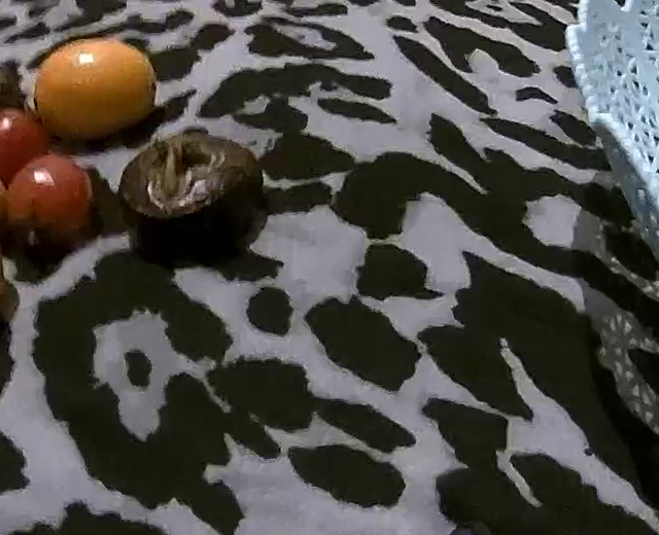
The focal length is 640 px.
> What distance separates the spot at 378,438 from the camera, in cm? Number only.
13.0
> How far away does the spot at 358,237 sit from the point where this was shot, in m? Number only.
0.175
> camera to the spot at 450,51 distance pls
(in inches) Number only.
9.9
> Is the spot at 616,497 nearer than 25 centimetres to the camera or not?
Yes.
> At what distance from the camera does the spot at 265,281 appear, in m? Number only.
0.163
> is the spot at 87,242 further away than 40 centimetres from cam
No.
